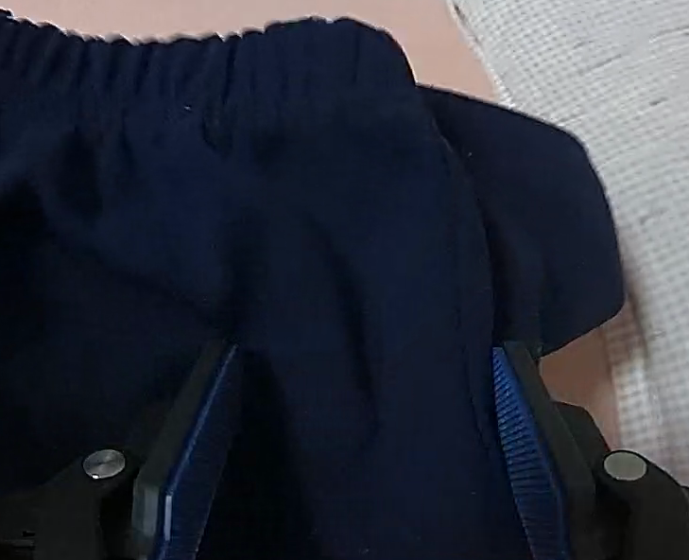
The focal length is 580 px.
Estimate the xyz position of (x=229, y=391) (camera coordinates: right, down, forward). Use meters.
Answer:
(-0.021, 0.020, 0.102)

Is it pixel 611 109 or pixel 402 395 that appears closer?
pixel 402 395

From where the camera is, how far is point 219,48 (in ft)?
0.413

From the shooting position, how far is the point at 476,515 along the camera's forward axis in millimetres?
106

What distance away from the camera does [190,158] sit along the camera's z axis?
0.120 m

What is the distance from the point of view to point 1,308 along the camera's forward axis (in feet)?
0.350

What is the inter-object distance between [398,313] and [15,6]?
0.572m

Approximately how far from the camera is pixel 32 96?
11.8cm

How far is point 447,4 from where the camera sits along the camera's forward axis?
1.158 ft

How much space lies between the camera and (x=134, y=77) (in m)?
0.123

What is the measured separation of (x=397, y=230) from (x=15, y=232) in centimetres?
8.4

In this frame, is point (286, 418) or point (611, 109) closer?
point (286, 418)

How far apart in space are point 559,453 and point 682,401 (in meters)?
0.148

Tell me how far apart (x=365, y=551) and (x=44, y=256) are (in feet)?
0.294

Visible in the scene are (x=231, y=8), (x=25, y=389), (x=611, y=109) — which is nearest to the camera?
(x=25, y=389)

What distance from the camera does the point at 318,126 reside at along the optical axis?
12.2 cm

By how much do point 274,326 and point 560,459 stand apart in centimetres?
6.1

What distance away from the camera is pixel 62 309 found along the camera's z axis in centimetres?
11.1

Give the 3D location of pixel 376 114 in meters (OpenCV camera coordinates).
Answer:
(0.007, -0.036, 0.123)

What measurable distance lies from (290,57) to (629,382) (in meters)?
0.181

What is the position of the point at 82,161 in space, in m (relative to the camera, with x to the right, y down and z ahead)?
(-0.058, -0.025, 0.117)

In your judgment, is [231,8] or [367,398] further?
[231,8]

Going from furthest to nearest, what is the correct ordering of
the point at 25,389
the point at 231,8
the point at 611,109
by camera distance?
1. the point at 231,8
2. the point at 611,109
3. the point at 25,389
